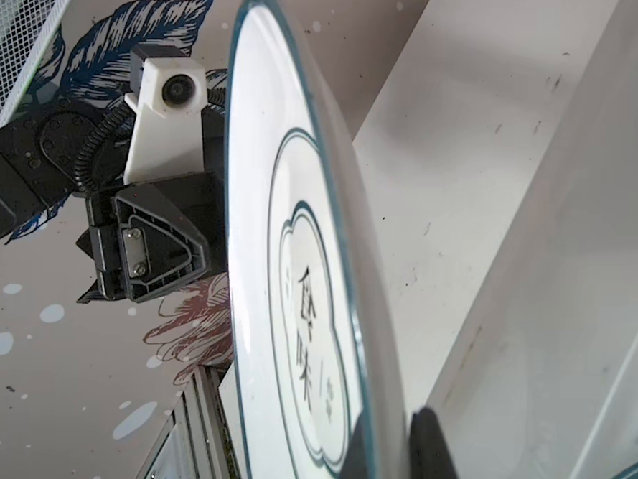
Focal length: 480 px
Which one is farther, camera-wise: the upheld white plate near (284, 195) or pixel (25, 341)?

Pixel (25, 341), by depth.

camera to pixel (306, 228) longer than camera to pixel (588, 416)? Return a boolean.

False

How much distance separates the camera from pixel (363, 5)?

Close to 58.3cm.

